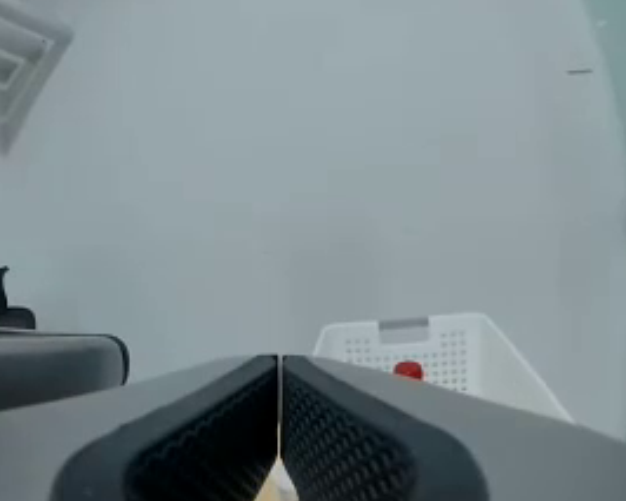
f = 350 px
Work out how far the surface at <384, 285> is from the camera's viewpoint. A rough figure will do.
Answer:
approx. 42 inches
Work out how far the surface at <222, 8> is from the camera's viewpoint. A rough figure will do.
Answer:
approx. 39 inches
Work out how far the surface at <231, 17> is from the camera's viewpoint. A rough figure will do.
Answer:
approx. 39 inches
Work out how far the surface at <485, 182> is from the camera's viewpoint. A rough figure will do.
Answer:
approx. 38 inches
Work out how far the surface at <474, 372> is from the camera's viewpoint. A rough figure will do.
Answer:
approx. 22 inches
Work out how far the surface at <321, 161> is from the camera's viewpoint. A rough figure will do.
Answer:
approx. 40 inches
